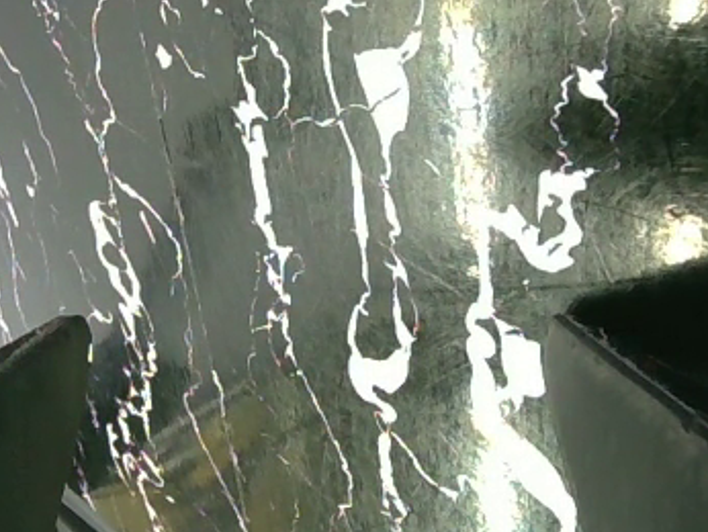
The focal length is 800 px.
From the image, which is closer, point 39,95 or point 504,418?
point 504,418

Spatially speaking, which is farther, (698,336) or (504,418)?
(504,418)

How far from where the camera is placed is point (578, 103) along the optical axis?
13.1 cm

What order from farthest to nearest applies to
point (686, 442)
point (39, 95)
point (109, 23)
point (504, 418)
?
point (39, 95) > point (109, 23) > point (504, 418) > point (686, 442)

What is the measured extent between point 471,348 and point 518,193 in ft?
0.133

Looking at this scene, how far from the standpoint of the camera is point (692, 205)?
125mm

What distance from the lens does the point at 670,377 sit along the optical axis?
110 millimetres

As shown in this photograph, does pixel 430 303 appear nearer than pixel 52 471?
No

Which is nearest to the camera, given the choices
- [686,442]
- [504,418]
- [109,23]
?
[686,442]

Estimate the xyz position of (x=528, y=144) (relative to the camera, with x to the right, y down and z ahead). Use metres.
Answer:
(0.031, -0.022, 0.141)

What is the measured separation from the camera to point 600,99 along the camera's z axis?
0.420 feet

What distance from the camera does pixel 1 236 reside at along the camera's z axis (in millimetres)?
369

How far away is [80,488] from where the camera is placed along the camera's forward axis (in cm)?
43.8

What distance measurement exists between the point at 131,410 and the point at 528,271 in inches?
9.00

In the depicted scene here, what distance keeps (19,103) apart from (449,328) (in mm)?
202

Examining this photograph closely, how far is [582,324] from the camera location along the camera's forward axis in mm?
139

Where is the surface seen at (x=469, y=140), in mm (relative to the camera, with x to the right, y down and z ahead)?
(22, -24, 150)

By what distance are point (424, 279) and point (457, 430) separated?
38 millimetres

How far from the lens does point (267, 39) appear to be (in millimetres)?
179

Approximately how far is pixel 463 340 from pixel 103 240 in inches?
6.38

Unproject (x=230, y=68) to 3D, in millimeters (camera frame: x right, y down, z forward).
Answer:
(-30, -48, 193)

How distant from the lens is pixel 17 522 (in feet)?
0.375

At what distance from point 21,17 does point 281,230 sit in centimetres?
13.4
